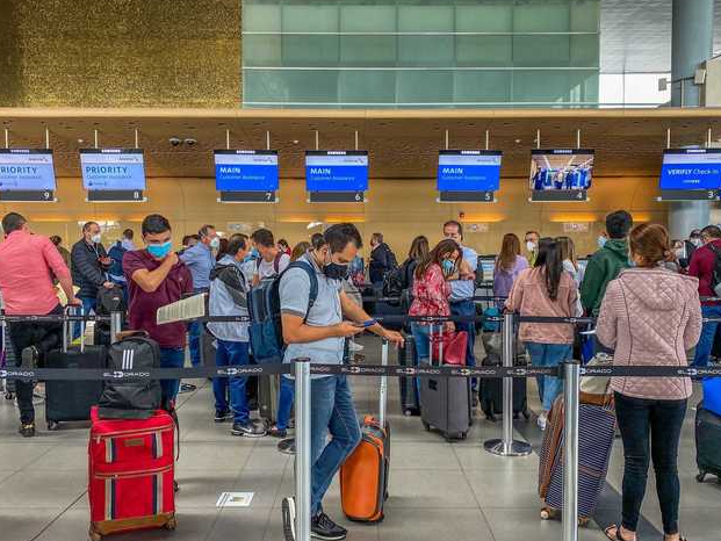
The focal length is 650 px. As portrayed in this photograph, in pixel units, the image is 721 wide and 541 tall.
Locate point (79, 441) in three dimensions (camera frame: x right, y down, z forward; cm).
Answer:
(-242, 147, 563)

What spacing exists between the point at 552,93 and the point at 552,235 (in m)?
6.20

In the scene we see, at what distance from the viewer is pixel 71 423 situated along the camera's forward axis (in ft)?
20.4

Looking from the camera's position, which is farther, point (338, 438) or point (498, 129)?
point (498, 129)

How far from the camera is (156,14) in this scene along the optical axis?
1199 centimetres

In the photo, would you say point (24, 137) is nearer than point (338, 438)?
No

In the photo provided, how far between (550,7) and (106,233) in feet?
38.9

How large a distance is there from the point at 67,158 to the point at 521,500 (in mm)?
12618

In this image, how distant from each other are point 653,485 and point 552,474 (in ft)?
3.74

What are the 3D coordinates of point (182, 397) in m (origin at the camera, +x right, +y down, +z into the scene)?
(-1.99, 1.43, 7.34)

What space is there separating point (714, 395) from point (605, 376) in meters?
1.43

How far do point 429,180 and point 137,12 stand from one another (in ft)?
25.9

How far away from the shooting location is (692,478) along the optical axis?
476 cm

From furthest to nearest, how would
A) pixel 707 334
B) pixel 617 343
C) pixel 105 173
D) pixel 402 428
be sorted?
pixel 105 173 → pixel 707 334 → pixel 402 428 → pixel 617 343

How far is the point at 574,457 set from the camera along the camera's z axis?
325cm

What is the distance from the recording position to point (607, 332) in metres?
3.54

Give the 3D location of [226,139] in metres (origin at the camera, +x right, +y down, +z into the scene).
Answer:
(-2.33, -2.28, 11.43)

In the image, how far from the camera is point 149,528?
12.6 ft

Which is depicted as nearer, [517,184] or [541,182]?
[541,182]

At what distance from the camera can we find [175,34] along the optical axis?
39.5 ft

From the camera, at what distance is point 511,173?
52.8ft

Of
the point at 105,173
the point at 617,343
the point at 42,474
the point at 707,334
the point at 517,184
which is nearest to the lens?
the point at 617,343

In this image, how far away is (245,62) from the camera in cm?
1136
